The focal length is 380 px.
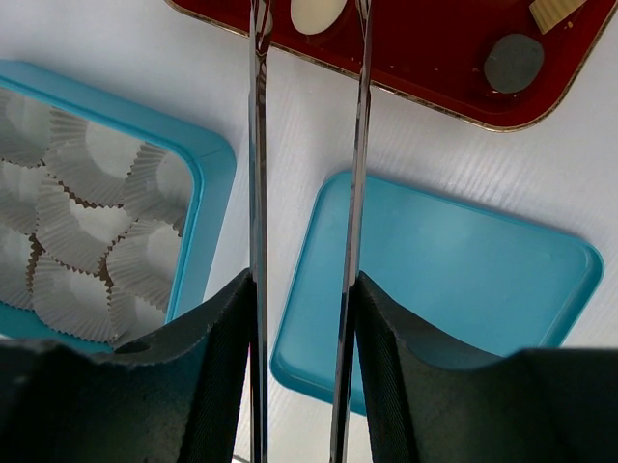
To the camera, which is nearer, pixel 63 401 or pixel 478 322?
pixel 63 401

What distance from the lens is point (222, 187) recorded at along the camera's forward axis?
0.244 meters

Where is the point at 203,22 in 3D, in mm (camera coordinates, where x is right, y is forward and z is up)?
(-66, 229, 128)

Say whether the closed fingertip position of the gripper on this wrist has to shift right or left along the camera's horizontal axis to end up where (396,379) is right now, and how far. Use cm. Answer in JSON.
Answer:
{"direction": "right", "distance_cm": 2.1}

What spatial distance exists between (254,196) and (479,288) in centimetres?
16.6

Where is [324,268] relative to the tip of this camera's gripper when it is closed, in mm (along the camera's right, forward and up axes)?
(13, 122, -9)

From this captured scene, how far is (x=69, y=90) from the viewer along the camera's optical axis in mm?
228

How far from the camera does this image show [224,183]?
9.68 inches

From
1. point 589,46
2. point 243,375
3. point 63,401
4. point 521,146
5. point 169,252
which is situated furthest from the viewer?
point 169,252

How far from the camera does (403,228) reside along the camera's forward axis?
251 millimetres

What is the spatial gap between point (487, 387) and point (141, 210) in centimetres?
25.2

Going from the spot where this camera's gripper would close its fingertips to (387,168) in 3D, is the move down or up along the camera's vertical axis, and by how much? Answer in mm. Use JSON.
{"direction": "up", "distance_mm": 58}

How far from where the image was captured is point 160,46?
238 millimetres

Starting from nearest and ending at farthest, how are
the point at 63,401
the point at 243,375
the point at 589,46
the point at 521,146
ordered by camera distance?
the point at 63,401 → the point at 243,375 → the point at 589,46 → the point at 521,146

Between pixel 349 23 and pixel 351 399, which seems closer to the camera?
pixel 349 23

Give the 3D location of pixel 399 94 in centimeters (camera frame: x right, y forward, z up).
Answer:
(4.9, 20.7, 7.5)

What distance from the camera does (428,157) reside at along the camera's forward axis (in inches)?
9.21

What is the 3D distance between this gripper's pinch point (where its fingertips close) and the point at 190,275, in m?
0.121

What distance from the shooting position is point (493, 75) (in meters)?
0.198

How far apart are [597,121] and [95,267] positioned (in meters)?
0.338

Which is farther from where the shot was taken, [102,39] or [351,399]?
[351,399]

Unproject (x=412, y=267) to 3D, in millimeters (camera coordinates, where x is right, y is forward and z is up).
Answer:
(70, 259, -25)

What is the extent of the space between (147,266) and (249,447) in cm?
19.4

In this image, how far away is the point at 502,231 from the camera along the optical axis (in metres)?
0.240

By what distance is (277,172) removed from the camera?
25.4cm

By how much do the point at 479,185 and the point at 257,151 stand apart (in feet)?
0.469

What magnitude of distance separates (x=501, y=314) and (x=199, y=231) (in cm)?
21.0
